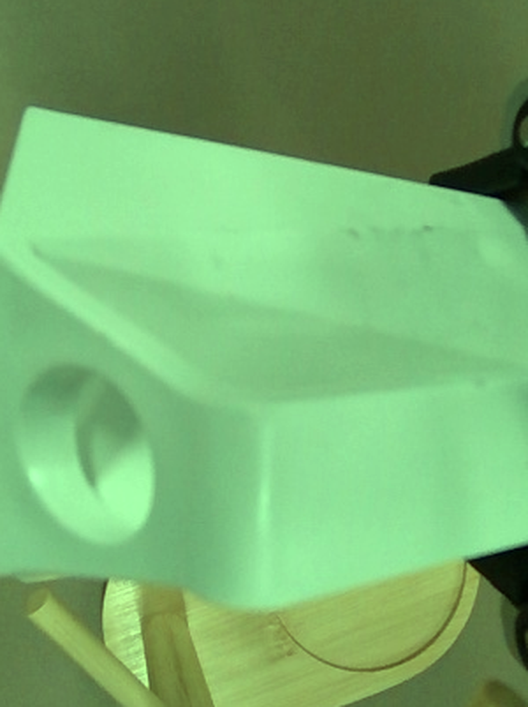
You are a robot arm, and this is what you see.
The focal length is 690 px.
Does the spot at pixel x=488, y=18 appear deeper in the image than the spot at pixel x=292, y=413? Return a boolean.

True

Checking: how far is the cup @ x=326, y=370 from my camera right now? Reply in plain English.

9.5 cm.

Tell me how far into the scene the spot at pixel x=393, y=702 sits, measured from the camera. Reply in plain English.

40.4 cm from the camera.

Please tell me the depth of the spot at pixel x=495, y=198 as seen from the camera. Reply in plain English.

Estimated at 13.9 cm.

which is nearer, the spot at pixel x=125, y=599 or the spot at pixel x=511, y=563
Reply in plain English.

Going with the spot at pixel x=511, y=563.

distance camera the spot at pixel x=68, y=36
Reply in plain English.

About 38.7 cm from the camera.

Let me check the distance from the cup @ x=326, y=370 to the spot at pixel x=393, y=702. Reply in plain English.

approx 37.2 cm

